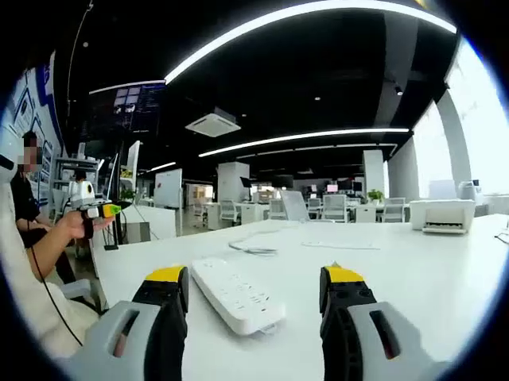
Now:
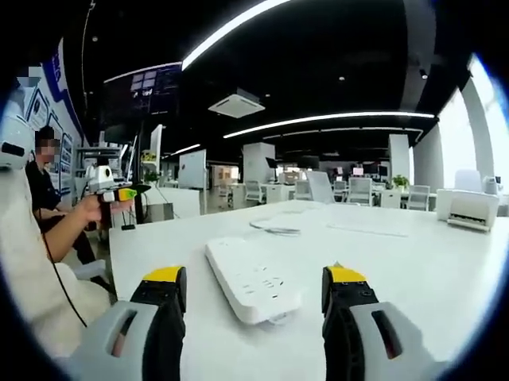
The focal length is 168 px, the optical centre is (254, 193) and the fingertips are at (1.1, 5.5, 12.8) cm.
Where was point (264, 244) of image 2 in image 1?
[245, 265]
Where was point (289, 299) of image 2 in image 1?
[277, 311]
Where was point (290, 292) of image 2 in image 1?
[277, 305]
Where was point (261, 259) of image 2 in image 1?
[245, 278]
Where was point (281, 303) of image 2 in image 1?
[270, 315]
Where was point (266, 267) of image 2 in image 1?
[251, 286]
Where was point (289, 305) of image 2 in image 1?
[277, 317]
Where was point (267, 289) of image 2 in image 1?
[255, 303]
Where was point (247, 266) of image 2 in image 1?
[234, 285]
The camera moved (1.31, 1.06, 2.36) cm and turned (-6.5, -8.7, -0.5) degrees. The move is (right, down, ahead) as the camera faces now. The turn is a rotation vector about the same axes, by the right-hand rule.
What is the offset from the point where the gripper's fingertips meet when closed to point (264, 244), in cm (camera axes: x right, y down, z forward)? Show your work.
In image 1: (245, 265)
Lens distortion: small
Without the rotation = (245, 265) rotated by (6.5, 8.7, 0.5) degrees = (270, 244)
Parallax in x = 270 − 264 = 6 px, too small to triangulate
Estimated depth ≈ 38.9 cm
Right of the camera ≈ 2.5 cm
Down from the camera ≈ 12.4 cm
From the fingertips = (right, down, depth) − fingertips = (2.5, 12.4, 38.9) − (1.1, 5.5, 12.8) = (1.4, 6.9, 26.1) cm
Is that point where the fingertips would close? no
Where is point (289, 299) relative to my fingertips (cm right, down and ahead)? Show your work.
In image 1: (277, 311)
Lens distortion: too large to triangulate
Estimated depth ≈ 14.3 cm
Right of the camera ≈ 3.6 cm
Down from the camera ≈ 10.8 cm
From the fingertips = (right, down, depth) − fingertips = (3.6, 10.8, 14.3) − (1.1, 5.5, 12.8) = (2.5, 5.3, 1.5) cm
Is that point where the fingertips would close? no
